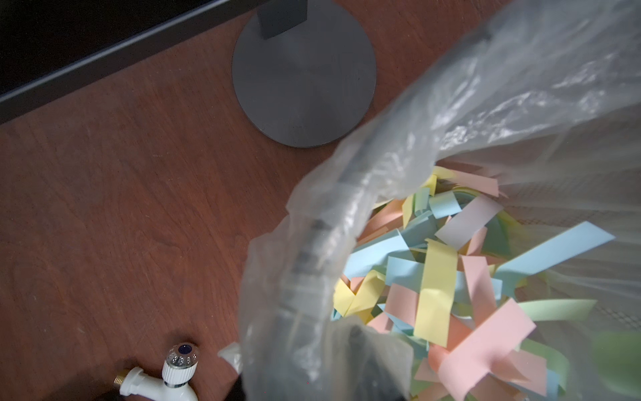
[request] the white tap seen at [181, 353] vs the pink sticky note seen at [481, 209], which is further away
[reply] The white tap.
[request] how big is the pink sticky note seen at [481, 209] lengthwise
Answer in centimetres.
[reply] It's about 5.0 cm long.
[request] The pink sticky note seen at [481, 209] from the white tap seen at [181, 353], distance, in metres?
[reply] I get 0.347 m.
